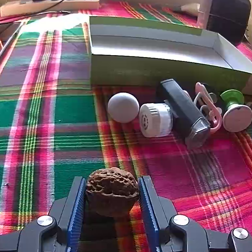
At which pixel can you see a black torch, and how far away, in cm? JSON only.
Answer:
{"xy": [183, 111], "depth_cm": 16.0}

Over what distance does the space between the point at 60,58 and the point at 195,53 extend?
8.58 inches

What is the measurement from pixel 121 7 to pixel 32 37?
31.4 cm

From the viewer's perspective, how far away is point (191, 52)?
0.311 metres

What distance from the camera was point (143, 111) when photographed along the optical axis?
16.2cm

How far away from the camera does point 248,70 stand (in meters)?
0.264

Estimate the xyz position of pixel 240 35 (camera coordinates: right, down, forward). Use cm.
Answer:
(25.6, -19.9, 36.2)

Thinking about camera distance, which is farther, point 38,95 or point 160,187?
point 38,95

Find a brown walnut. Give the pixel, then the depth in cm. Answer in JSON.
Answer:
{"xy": [112, 191], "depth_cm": 10.1}

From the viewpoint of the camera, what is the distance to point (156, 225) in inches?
2.95

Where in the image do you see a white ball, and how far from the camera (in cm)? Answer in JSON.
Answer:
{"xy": [122, 107], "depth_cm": 16.2}

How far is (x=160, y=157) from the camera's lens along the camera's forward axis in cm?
15.4

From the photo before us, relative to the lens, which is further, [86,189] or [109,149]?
[109,149]

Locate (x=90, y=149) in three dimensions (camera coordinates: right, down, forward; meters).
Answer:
(-0.027, 0.017, 0.151)

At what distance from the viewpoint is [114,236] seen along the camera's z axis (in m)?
0.107

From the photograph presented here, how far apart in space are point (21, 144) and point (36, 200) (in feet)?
0.165

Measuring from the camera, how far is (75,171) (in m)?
0.135

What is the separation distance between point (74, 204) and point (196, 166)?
0.104 metres

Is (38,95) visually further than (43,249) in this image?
Yes

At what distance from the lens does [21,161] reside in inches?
5.20
